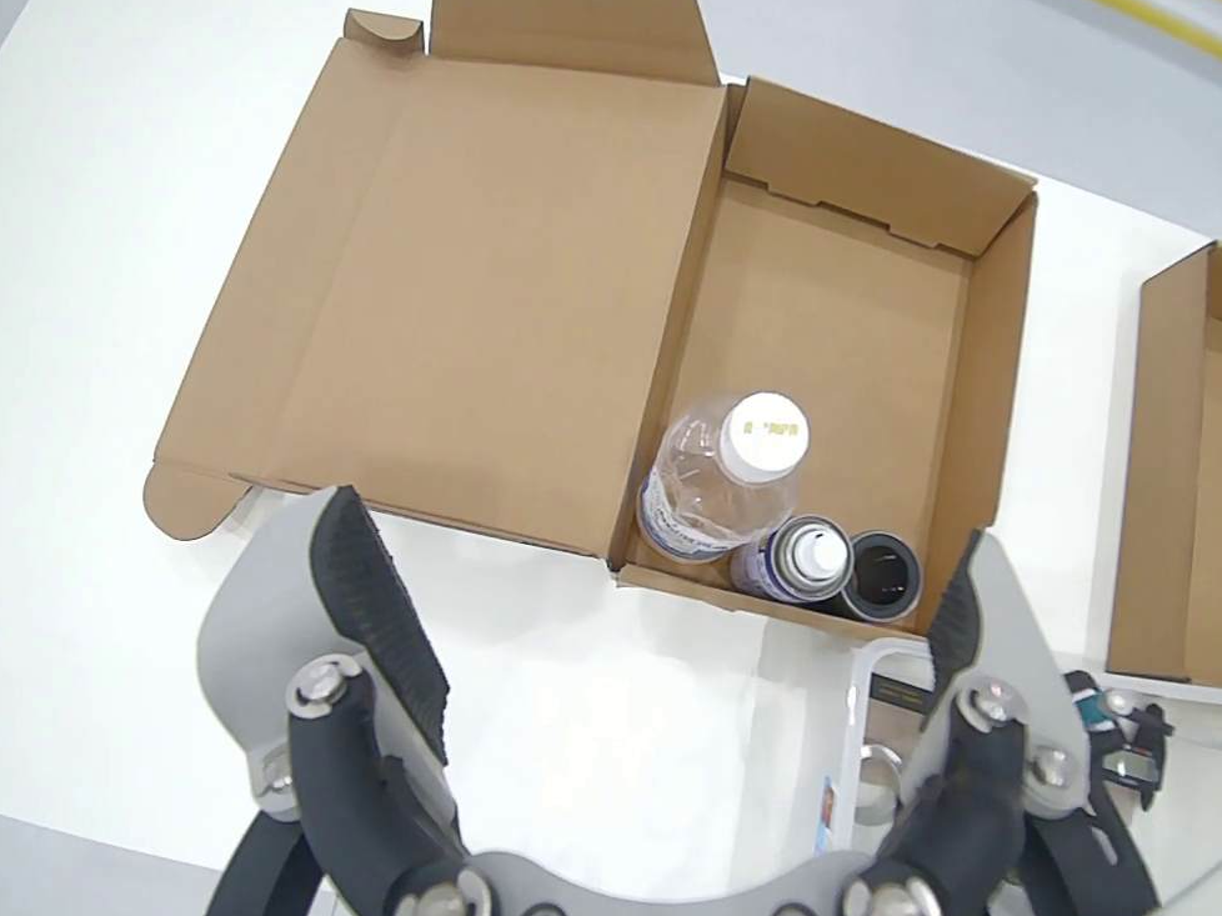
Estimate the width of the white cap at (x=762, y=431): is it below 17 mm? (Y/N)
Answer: N
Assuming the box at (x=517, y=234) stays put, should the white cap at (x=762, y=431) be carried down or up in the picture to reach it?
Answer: Up
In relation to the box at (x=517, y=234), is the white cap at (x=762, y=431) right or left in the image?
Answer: Right
